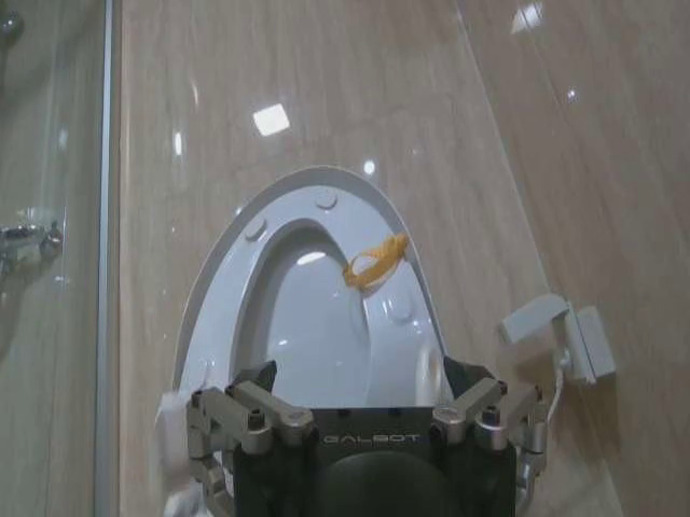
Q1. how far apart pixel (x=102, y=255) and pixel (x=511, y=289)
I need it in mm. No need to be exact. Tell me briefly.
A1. Measured in 3D, the distance from pixel (x=102, y=255) to pixel (x=511, y=289) is 1092 millimeters.

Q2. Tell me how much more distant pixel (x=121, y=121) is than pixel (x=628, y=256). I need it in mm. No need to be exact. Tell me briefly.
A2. Subtracting the depth of pixel (x=628, y=256) from that of pixel (x=121, y=121) gives 548 millimeters.

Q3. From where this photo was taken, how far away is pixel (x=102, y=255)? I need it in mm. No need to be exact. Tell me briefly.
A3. The distance from the camera to pixel (x=102, y=255) is 971 millimeters.

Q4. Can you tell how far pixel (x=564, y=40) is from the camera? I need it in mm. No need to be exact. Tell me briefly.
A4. The distance between the lens and pixel (x=564, y=40) is 617 millimeters.

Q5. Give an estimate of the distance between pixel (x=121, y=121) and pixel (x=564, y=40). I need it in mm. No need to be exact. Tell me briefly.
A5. The Euclidean distance from pixel (x=121, y=121) to pixel (x=564, y=40) measures 1217 millimeters.

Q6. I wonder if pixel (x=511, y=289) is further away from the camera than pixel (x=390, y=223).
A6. Yep.

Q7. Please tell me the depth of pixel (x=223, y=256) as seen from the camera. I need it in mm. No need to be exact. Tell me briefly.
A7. Seen from the camera, pixel (x=223, y=256) lies at a depth of 587 millimeters.

